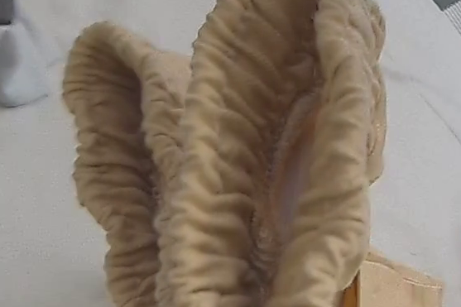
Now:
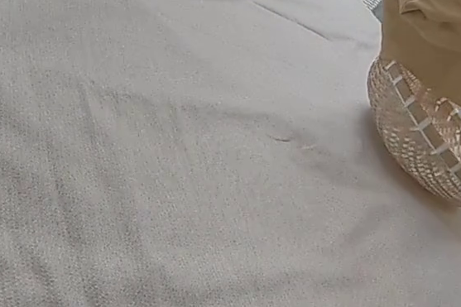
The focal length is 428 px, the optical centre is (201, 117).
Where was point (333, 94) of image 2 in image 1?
[453, 210]
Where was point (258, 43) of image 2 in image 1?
[412, 141]
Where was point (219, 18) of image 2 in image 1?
[388, 105]
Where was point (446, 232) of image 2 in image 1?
out of view
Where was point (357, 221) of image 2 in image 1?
out of view
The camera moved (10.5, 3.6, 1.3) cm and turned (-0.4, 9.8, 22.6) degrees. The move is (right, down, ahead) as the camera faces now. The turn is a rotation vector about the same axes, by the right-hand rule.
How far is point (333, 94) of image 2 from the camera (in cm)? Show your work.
Match in image 1: (453, 210)
Lens distortion: too large to triangulate
Estimated depth: about 60.3 cm
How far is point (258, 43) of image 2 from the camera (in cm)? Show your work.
Match in image 1: (412, 141)
Lens distortion: too large to triangulate
Estimated depth: about 57.9 cm
